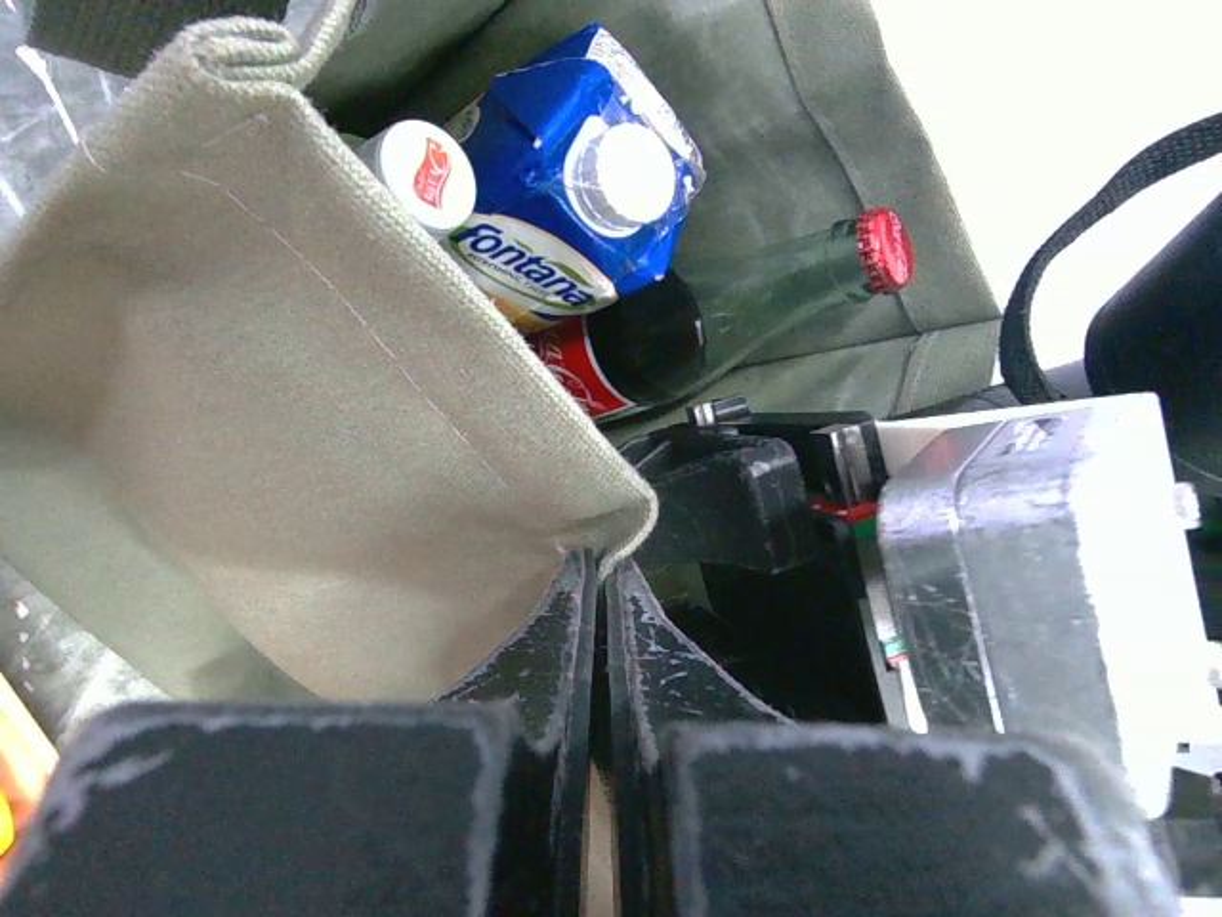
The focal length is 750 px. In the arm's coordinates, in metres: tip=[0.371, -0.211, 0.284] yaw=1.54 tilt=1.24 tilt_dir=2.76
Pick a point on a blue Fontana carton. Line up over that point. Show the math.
Blue Fontana carton: at (587, 167)
Spot straight below the gripper: (615, 558)
Error right in the image ~ 0.024 m, ignoring height (the point only appears left of the landing spot because of the viewpoint)
Error up in the image ~ 0.118 m
Image right, in the arm's axes = (cos(yaw), sin(yaw)) = (cos(1.54), sin(1.54)) = (0.031, 1.000)
Image up, in the arm's axes = (-sin(yaw), cos(yaw)) = (-1.000, 0.031)
Move = error right * image right + error up * image up = 0.024 * (0.031, 1.000) + 0.118 * (-1.000, 0.031) = (-0.117, 0.028) m
Target = tip + move = (0.371, -0.211) + (-0.117, 0.028) = (0.254, -0.183) m
Distance to move = sqrt((-0.117)**2 + 0.028**2) = 0.120 m
Lined up to begin with (within 0.02 m)? 0.120 >= 0.02, so no
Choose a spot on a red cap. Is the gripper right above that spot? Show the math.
Red cap: at (884, 243)
Spot straight below the gripper: (615, 558)
Error right in the image ~ 0.106 m
Error up in the image ~ 0.104 m
Image right, in the arm's axes = (cos(yaw), sin(yaw)) = (cos(1.54), sin(1.54)) = (0.031, 1.000)
Image up, in the arm's axes = (-sin(yaw), cos(yaw)) = (-1.000, 0.031)
Move = error right * image right + error up * image up = 0.106 * (0.031, 1.000) + 0.104 * (-1.000, 0.031) = (-0.101, 0.109) m
Target = tip + move = (0.371, -0.211) + (-0.101, 0.109) = (0.270, -0.102) m
Distance to move = sqrt((-0.101)**2 + 0.109**2) = 0.149 m
Lined up (within 0.02 m)? 0.149 >= 0.02, so no
